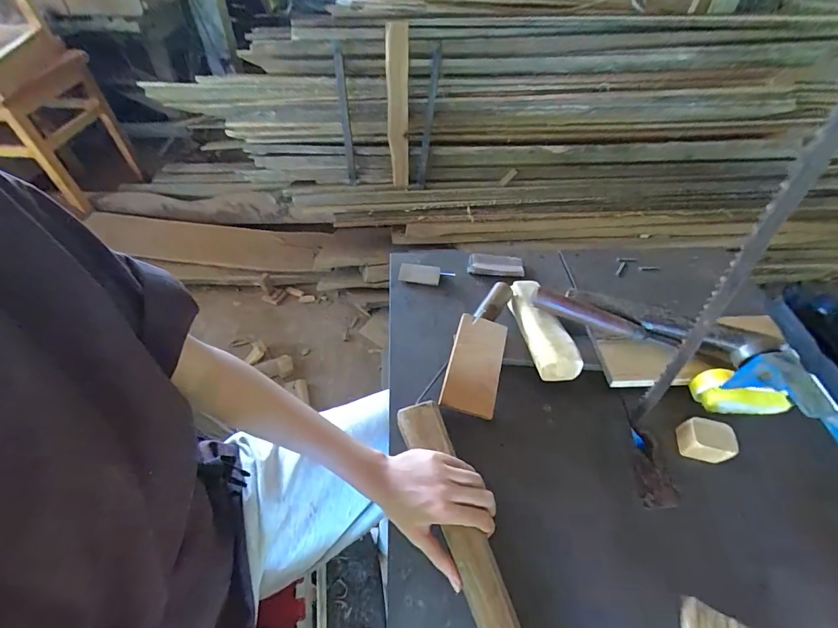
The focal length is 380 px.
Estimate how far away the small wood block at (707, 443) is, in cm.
46.8
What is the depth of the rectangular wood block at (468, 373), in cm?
50.5
